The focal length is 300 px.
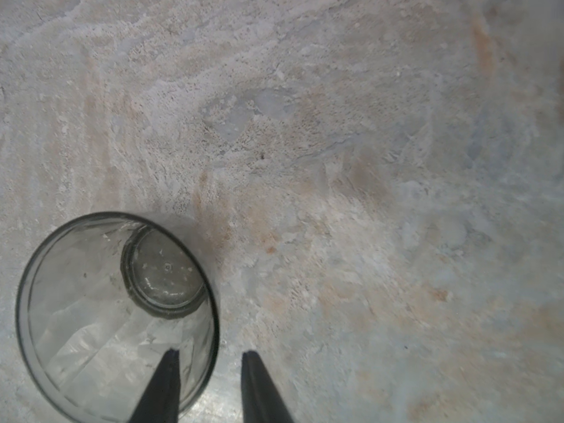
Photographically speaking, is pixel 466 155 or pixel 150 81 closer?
pixel 150 81

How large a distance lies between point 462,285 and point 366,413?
86 millimetres

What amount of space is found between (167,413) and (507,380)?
198mm

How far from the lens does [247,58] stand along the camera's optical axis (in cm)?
16.6

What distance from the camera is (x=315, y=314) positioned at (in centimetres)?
18.3

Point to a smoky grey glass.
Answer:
(117, 323)

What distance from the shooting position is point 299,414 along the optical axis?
0.188 m

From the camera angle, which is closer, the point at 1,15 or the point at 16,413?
the point at 1,15

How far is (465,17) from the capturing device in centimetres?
17.9

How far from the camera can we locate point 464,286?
0.191m

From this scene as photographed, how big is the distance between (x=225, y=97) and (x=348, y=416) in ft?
0.614

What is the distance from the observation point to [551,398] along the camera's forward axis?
7.94 inches

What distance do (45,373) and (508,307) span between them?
22.7cm

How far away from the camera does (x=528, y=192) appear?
0.625 feet

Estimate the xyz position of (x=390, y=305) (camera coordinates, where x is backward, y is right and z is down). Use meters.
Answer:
(-0.188, 0.057, 0.048)

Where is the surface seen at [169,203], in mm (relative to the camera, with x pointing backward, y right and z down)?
(-168, -68, -4)

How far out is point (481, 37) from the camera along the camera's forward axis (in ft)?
0.592
